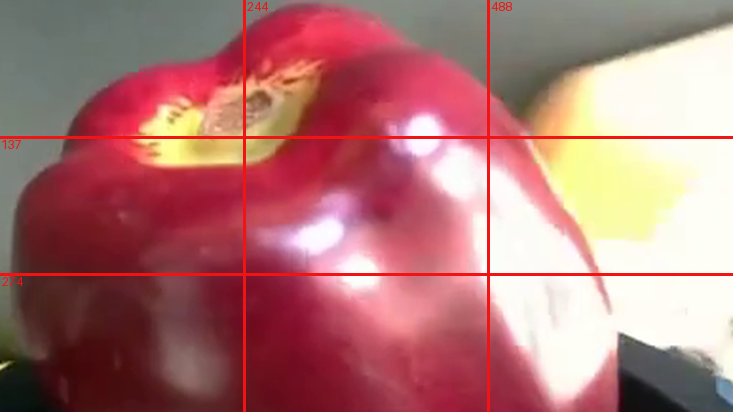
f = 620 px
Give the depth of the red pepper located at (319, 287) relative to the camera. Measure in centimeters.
approx. 5.5 centimetres

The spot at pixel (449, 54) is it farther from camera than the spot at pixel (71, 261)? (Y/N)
Y

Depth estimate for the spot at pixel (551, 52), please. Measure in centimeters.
approx. 29.2 centimetres

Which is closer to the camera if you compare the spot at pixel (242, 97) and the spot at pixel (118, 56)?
the spot at pixel (242, 97)

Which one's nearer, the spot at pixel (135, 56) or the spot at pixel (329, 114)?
the spot at pixel (329, 114)

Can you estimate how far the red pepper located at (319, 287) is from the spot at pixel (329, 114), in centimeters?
approx. 2.0 centimetres

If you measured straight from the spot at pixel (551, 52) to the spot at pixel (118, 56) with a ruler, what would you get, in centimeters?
approx. 19.4 centimetres

